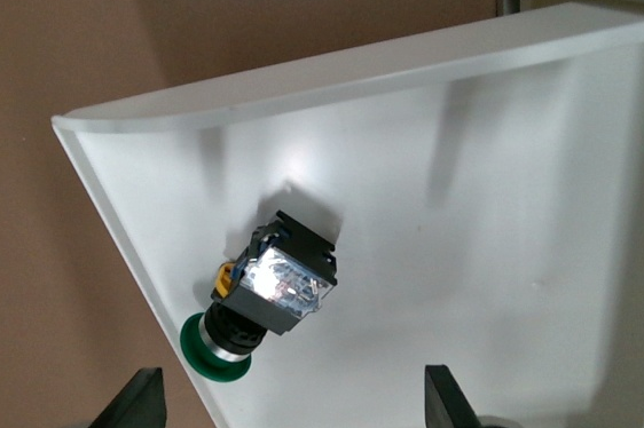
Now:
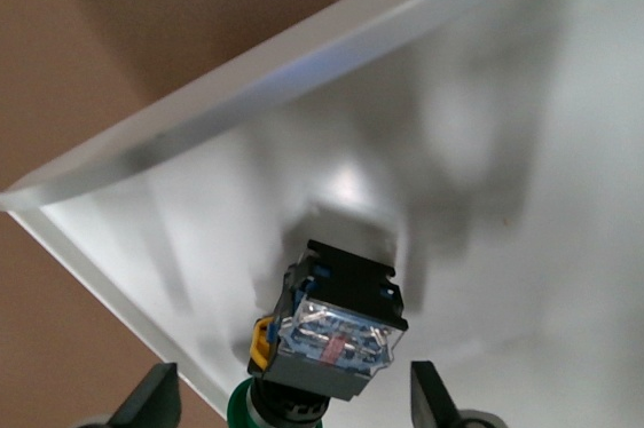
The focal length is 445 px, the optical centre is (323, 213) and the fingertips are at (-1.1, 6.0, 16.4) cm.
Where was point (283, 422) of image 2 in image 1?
[226, 343]
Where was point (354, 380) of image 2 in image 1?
[289, 318]
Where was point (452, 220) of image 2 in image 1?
[384, 219]
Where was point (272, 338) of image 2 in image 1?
[234, 275]
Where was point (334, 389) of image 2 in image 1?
[272, 323]
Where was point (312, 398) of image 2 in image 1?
[253, 328]
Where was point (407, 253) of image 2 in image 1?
[346, 236]
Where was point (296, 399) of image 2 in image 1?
[241, 327]
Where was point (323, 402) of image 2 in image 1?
[261, 333]
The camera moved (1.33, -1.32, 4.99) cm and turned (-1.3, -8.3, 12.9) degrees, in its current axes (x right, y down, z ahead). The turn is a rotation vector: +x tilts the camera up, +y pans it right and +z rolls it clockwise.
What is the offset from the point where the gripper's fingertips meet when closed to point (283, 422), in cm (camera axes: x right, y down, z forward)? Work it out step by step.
Match in image 1: (226, 343)
Lens distortion: small
Corrected for the turn = (226, 343) rotated by (1.3, 8.3, -12.9) degrees = (321, 341)
Shift in y = 341 - 422 = -81 px
Pixels from centre = 341 - 213 = 128 px
Depth = (focal length * move down - pixels from centre * move ahead) / shift = (445 * (-1.32) - 128 * 4.99) / (-81) = (-587.4 - 638.72) / (-81) = -1226.12 / (-81) = 15.1 cm
Right of the camera = (x - centre x) * depth / focal length = (283 - 323) * 15.1 / 445 = -1.4 cm
Down from the camera = (y - centre y) * depth / focal length = (422 - 213) * 15.1 / 445 = 7.1 cm
Offset = (right, down, depth) - fingertips = (-1.4, 7.1, 15.1) - (-1.1, 6.0, 16.4) = (-0.3, 1.1, -1.3) cm
Between the fingers? maybe
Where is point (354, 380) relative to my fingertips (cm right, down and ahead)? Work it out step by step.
Match in image 1: (289, 318)
Lens distortion: small
Corrected for the turn = (289, 318) rotated by (1.3, 8.3, -12.9) degrees = (376, 305)
Shift in y = 305 - 380 = -75 px
Pixels from centre = 305 - 213 = 92 px
Depth = (focal length * move down - pixels from centre * move ahead) / shift = (445 * (-1.32) - 92 * 4.99) / (-75) = (-587.4 - 459.08) / (-75) = -1046.48 / (-75) = 14.0 cm
Right of the camera = (x - centre x) * depth / focal length = (354 - 323) * 14.0 / 445 = 1.0 cm
Down from the camera = (y - centre y) * depth / focal length = (380 - 213) * 14.0 / 445 = 5.3 cm
Offset = (right, down, depth) - fingertips = (1.0, 5.3, 14.0) - (-1.1, 6.0, 16.4) = (2.1, -0.7, -2.4) cm
Between the fingers? maybe
